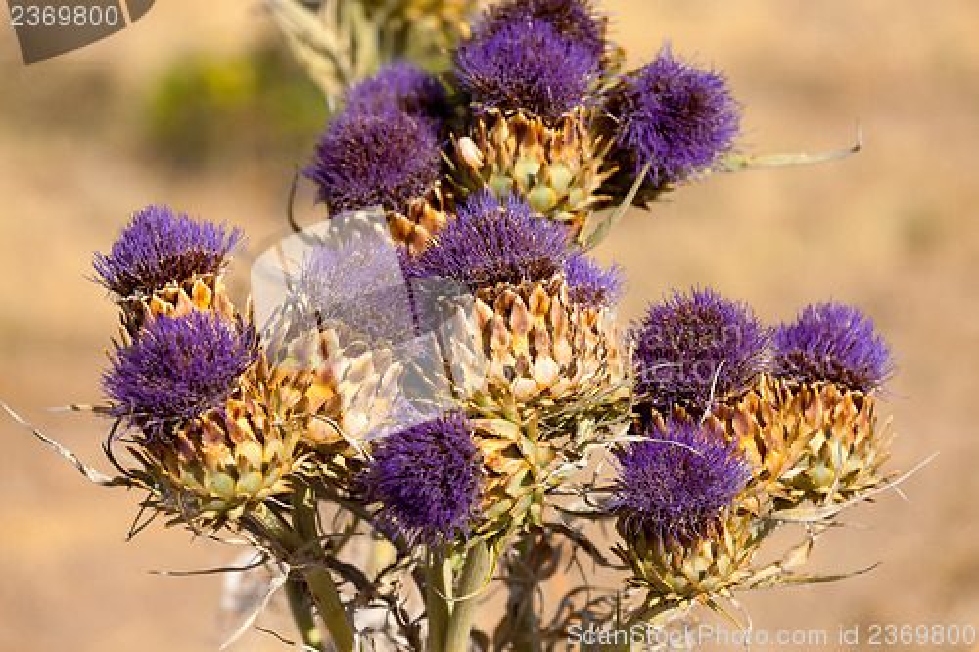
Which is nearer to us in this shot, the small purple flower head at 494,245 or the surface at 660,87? small purple flower head at 494,245
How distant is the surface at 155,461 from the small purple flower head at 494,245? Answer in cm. 12.3
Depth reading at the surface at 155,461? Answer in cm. 48.2
